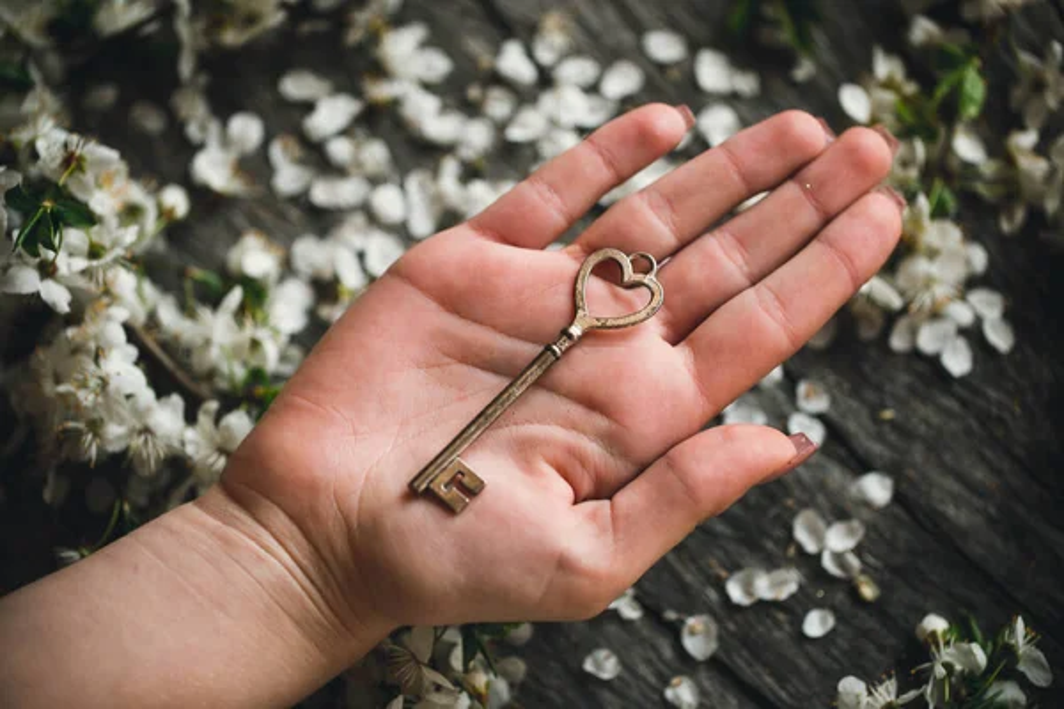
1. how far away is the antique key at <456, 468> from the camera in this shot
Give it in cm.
About 32.2 cm.
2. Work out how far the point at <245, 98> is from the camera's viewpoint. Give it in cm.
42.8 cm.
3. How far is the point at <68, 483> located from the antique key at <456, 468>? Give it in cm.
roughly 12.7 cm
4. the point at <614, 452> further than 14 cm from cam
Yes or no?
yes
